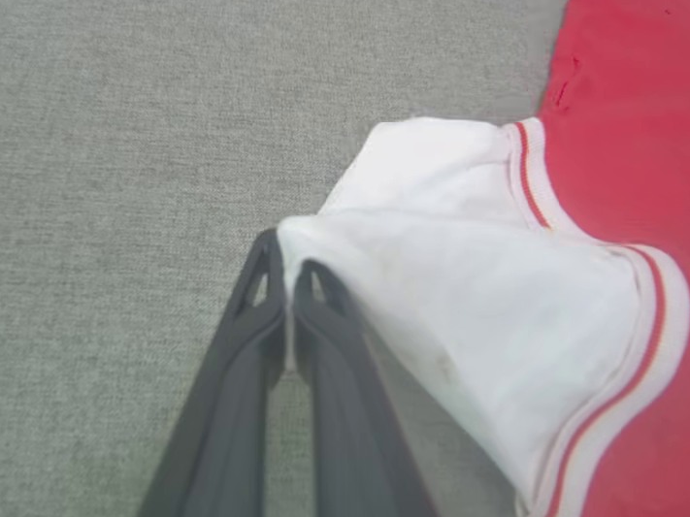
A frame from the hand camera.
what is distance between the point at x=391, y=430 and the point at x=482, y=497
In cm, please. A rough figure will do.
Just about 10 cm.
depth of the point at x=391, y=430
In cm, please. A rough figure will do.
Roughly 6 cm from the viewpoint.
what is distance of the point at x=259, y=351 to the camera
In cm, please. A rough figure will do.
7 cm from the camera.
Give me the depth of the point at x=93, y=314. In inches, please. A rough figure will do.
The depth is 6 in.
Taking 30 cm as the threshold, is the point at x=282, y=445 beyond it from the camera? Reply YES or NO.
NO
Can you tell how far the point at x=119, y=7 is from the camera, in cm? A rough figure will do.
Close to 20 cm.
